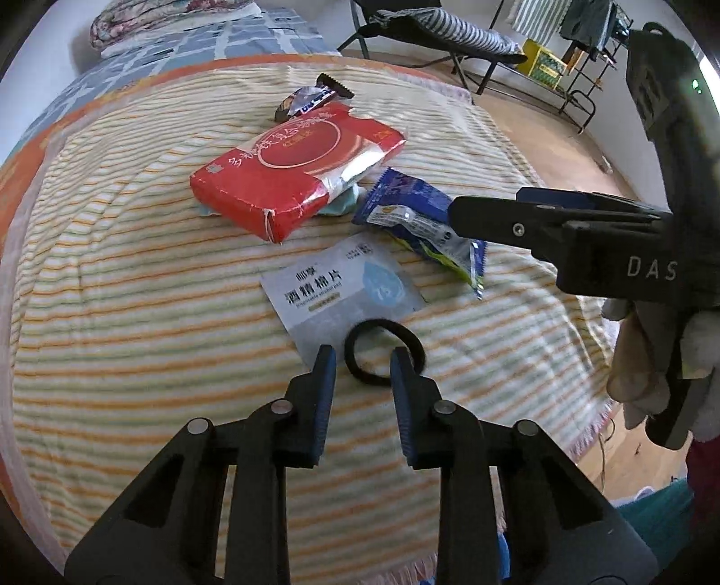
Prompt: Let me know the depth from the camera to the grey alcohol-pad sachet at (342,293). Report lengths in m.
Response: 0.149 m

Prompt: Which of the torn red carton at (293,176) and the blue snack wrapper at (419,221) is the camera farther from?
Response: the blue snack wrapper

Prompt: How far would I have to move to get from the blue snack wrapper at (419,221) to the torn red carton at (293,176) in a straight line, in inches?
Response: 3.0 in

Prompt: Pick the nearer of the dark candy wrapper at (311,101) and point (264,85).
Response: the dark candy wrapper at (311,101)

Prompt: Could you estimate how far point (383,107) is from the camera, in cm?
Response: 26.1 cm

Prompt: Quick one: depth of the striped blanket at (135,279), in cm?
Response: 12.3 cm

